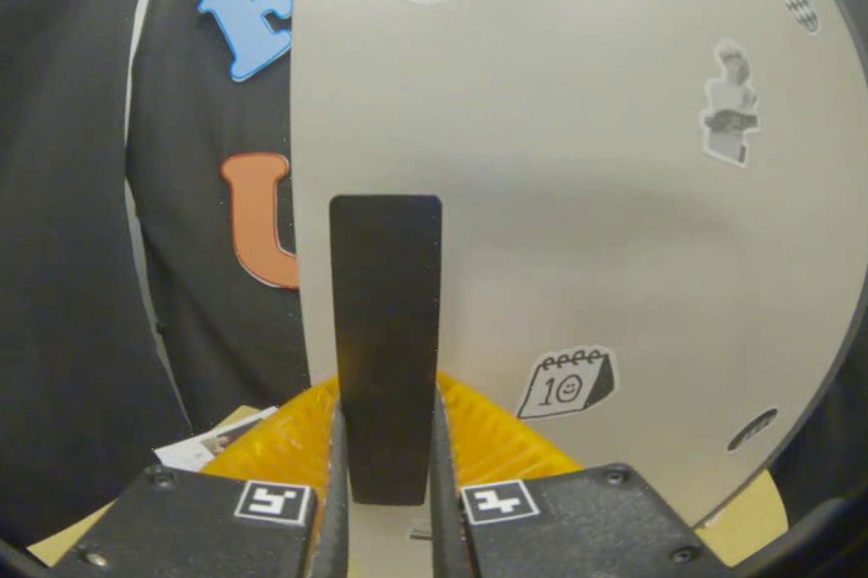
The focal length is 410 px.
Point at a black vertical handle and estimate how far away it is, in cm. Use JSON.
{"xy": [385, 227], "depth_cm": 11.5}
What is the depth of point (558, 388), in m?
0.162
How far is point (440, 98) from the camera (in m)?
0.150
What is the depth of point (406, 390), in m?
0.121
